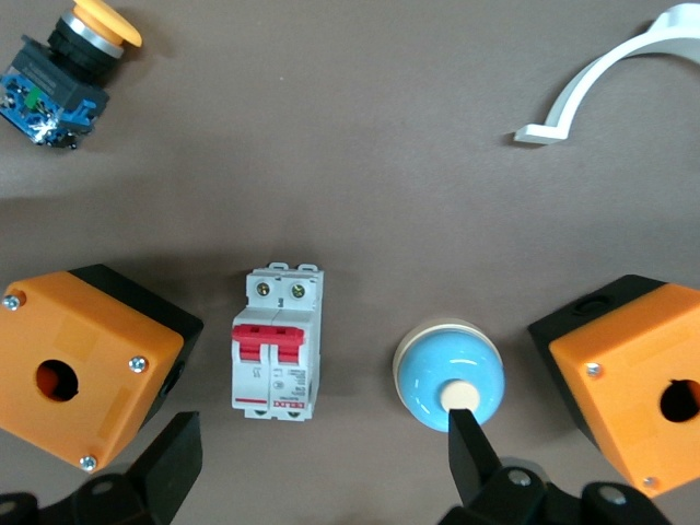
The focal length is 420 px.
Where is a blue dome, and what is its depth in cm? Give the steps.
Location: (450, 372)
Edge pixels: (395, 387), (501, 362)
Apparent size = √((501 − 395)² + (387 − 362)²) = 109 px
Physical size ≈ 6.1 cm
Distance = focal length × physical size / apparent size = 420 × 6.1 / 109 = 23.5 cm
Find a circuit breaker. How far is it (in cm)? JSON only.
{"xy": [277, 356], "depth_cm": 19.2}
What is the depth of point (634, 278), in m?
0.24
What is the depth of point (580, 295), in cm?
25.2
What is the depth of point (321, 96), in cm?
24.0
